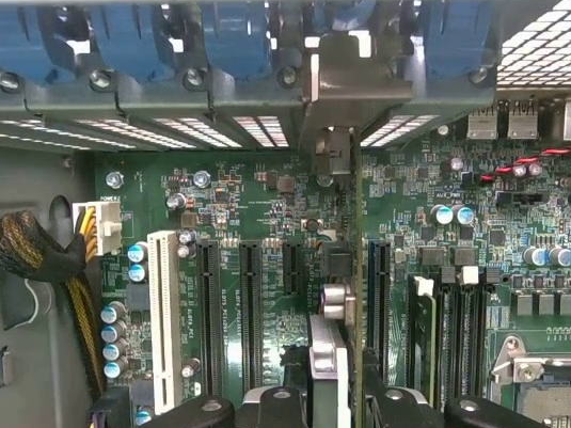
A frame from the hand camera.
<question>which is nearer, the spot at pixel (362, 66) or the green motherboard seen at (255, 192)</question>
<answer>Between the spot at pixel (362, 66) and the green motherboard seen at (255, 192), the one more in the foreground is the spot at pixel (362, 66).</answer>
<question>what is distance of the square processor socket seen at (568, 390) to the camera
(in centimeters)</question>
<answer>The square processor socket seen at (568, 390) lies at roughly 19.9 cm from the camera.</answer>
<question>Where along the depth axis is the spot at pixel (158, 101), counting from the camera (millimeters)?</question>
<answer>The camera sees the spot at pixel (158, 101) at a depth of 94 mm.</answer>
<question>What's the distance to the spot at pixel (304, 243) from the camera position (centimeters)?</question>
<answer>The spot at pixel (304, 243) is at a depth of 20.3 cm.</answer>
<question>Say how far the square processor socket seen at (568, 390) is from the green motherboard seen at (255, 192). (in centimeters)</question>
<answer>The straight-line distance between the square processor socket seen at (568, 390) and the green motherboard seen at (255, 192) is 18.4 cm.</answer>
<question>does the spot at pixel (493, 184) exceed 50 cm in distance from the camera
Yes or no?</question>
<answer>No</answer>
